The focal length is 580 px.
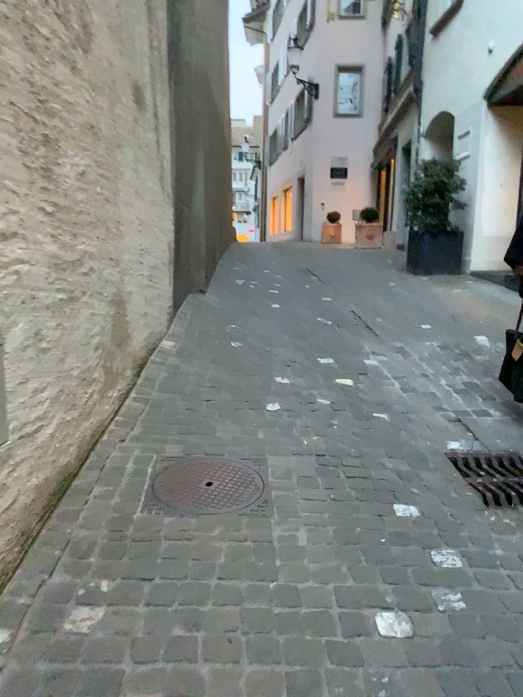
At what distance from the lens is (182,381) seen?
3.58m

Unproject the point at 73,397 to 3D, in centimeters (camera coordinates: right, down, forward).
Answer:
(-73, 22, 224)

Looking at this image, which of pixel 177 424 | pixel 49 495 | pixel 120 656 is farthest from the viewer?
pixel 177 424

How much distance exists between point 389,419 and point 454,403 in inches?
20.6

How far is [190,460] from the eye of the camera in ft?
8.65

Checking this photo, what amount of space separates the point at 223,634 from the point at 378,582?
21.3 inches

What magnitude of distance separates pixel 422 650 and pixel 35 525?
49.3 inches

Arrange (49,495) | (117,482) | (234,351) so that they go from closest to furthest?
(49,495), (117,482), (234,351)

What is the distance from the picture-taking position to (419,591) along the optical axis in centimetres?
181

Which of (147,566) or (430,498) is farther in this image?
(430,498)

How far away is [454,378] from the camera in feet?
12.7

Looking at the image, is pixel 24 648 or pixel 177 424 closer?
pixel 24 648

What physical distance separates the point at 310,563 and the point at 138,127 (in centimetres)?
286

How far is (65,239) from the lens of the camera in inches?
83.9

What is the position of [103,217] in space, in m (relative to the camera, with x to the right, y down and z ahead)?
(-0.72, -0.56, 2.65)

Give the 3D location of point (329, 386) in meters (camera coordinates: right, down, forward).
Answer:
(0.44, 0.29, 3.63)

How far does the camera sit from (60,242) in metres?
2.08

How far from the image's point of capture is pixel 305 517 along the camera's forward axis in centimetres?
220

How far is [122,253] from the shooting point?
121 inches

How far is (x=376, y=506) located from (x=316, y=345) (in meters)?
2.28

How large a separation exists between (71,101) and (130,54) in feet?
4.49

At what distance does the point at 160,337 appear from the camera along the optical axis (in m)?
4.38

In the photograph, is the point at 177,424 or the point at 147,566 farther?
the point at 177,424
